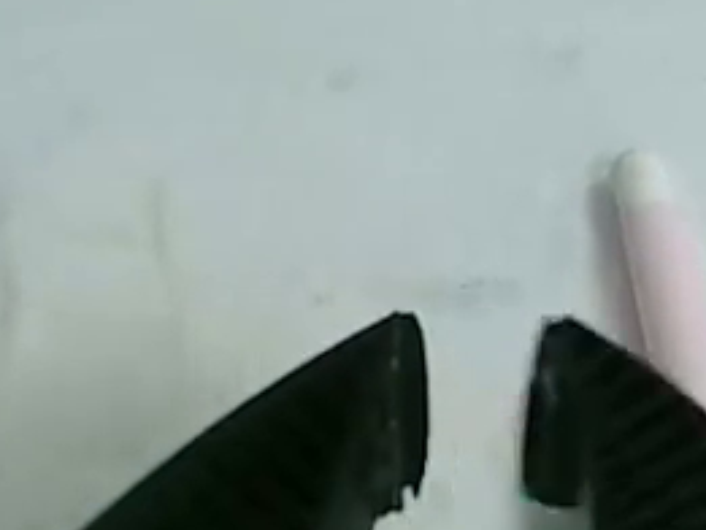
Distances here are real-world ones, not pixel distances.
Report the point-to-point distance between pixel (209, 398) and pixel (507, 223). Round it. 8 centimeters
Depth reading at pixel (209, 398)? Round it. 28 centimeters
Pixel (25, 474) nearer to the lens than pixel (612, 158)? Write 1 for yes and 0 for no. 1
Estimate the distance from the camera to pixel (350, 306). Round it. 29 centimeters
